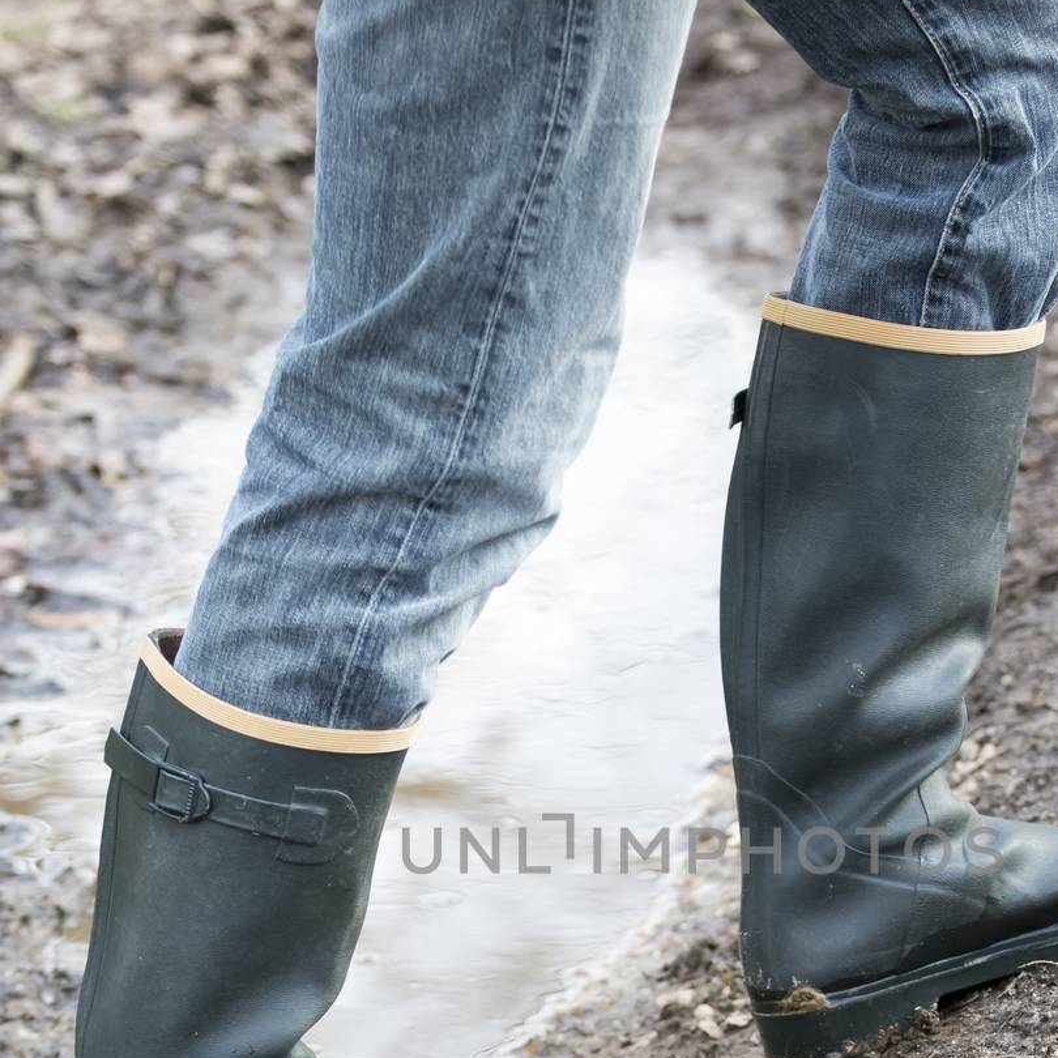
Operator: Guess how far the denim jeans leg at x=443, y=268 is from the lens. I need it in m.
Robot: ~1.60m
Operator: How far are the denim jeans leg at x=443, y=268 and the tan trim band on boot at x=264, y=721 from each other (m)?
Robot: ~0.27m
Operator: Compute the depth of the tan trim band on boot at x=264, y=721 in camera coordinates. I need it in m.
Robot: ~1.70m
